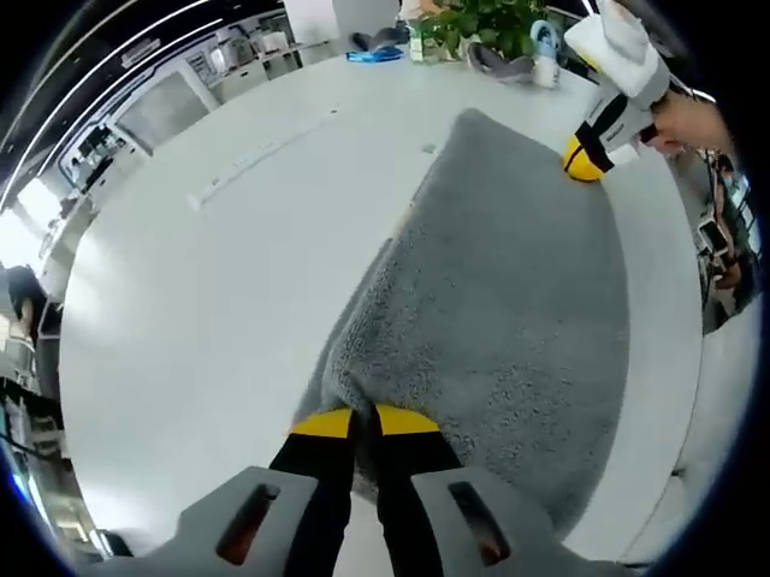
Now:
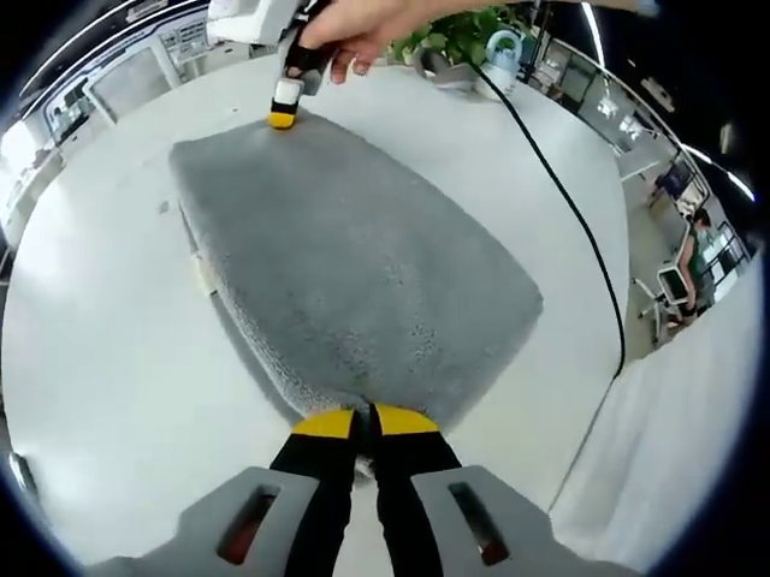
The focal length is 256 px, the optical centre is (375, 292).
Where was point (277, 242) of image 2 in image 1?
[524, 233]
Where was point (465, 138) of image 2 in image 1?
[557, 130]
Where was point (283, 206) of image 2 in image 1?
[504, 199]
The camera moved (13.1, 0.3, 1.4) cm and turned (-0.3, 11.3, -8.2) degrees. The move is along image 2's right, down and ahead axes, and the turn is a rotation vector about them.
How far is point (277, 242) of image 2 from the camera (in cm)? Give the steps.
Same point in image 1: (524, 233)
Lens distortion: too large to triangulate
Depth ≈ 14.5 cm
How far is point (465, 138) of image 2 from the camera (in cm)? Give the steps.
Same point in image 1: (557, 130)
Lens distortion: too large to triangulate
Depth ≈ 28.9 cm
